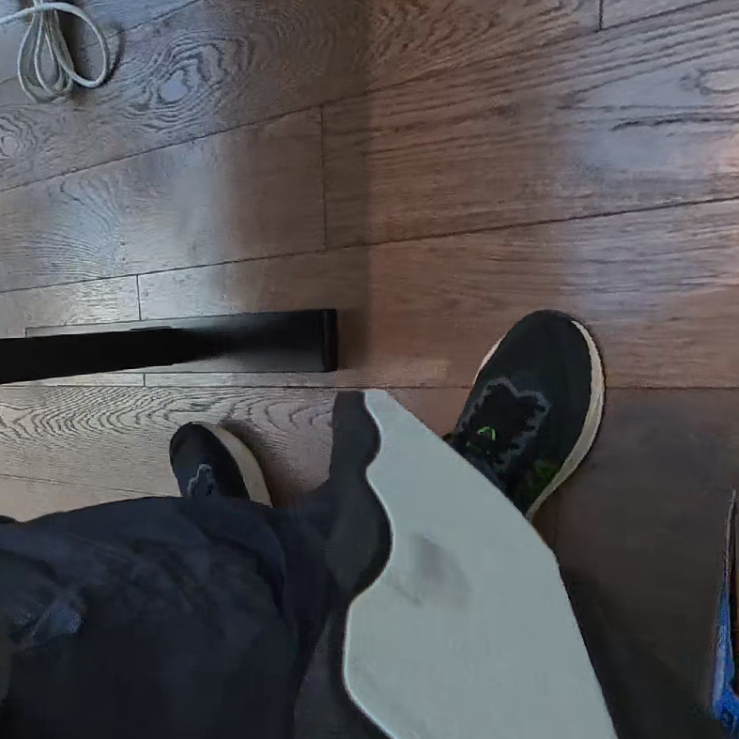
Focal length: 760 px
Operator: How far off is the spot at <190, 77> from whoever took this picture? Round it.
Robot: 40 in
Operator: What's the depth to the spot at <67, 160>? Round it.
Robot: 44 in
Operator: How far into the scene is the spot at <435, 39>, counting from the camera? Round it.
Robot: 35 in
Operator: Is distance camera to the spot at <522, 196> smaller than 20 in? Answer yes or no.
Robot: No
Operator: Between the spot at <735, 90> and the spot at <361, 207>, which is further from where the shot was taken?
Robot: The spot at <361, 207>
Operator: Depth to the spot at <546, 415>, please. Round it.
Robot: 32 in
